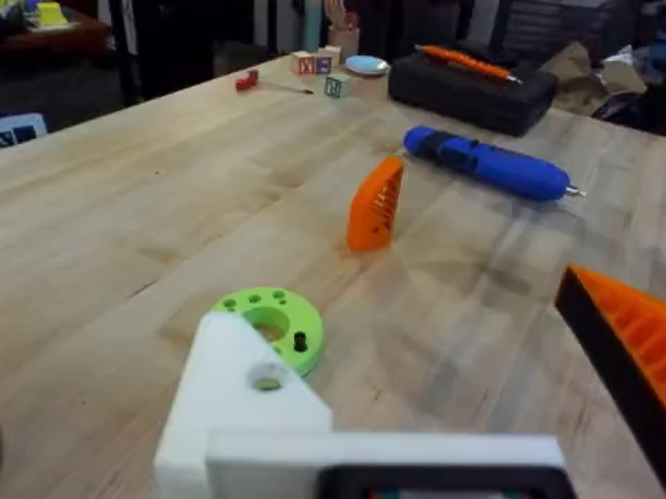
The z-distance from the camera to the green round disc near [272, 322] is 391 mm.
The blue screwdriver near [490, 162] is at a depth of 603 mm.
Between the spot at [118, 239] and the spot at [142, 399], the one lying at greater depth is the spot at [118, 239].
Of the spot at [280, 287] and the spot at [398, 208], the shallower in depth is the spot at [280, 287].
